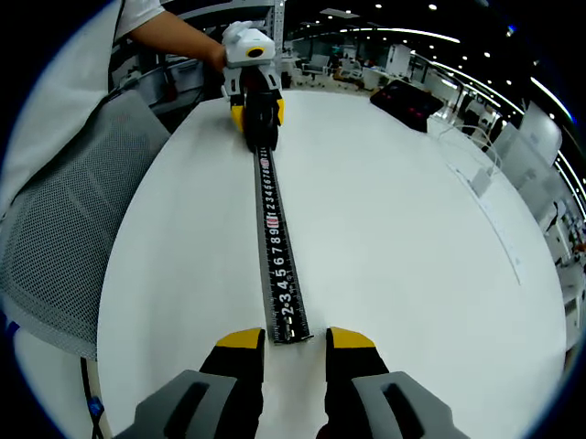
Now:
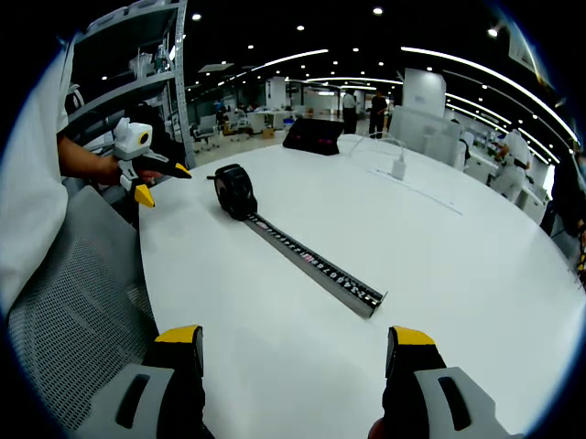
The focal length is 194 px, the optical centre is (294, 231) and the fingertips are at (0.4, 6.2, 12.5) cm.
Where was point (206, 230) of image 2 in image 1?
[216, 152]
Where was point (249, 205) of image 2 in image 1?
[267, 136]
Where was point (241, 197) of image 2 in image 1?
[263, 123]
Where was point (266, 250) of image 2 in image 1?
[248, 194]
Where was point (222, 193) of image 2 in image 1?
[245, 114]
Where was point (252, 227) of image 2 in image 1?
[255, 162]
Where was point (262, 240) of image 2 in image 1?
[253, 180]
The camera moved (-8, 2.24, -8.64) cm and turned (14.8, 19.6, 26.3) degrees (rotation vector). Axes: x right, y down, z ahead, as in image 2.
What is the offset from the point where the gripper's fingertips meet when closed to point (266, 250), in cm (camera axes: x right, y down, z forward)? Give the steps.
In image 1: (248, 194)
Lens distortion: small
With the camera's turn undone = (248, 194) rotated by (-14.8, -19.6, -26.3) degrees = (168, 287)
Shift in x = 168 - 266 = -98 px
Pixels from centre = 168 - 294 = -126 px
Depth = (focal length * move right - pixels from centre * move ahead) / shift = (194 * (-8) - (-126) * (-8.64)) / (-98) = (-1552 - 1088.64) / (-98) = -2640.64 / (-98) = 26.9 cm
Right of the camera = (x - centre x) * depth / focal length = (266 - 294) * 26.9 / 194 = -3.9 cm
Down from the camera = (y - centre y) * depth / focal length = (250 - 231) * 26.9 / 194 = 2.6 cm
Offset = (right, down, depth) - fingertips = (-3.9, 2.6, 26.9) - (0.4, 6.2, 12.5) = (-4.3, -3.6, 14.4) cm
Would the fingertips close on that exact spot? no
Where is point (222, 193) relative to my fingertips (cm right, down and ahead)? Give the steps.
In image 1: (245, 114)
Lens distortion: too large to triangulate
Estimated depth: about 31.2 cm
Right of the camera: about -12.3 cm
Down from the camera: about -6.5 cm
Offset = (right, down, depth) - fingertips = (-12.3, -6.5, 31.2) - (0.4, 6.2, 12.5) = (-12.7, -12.7, 18.7) cm
Would the fingertips close on that exact spot? no
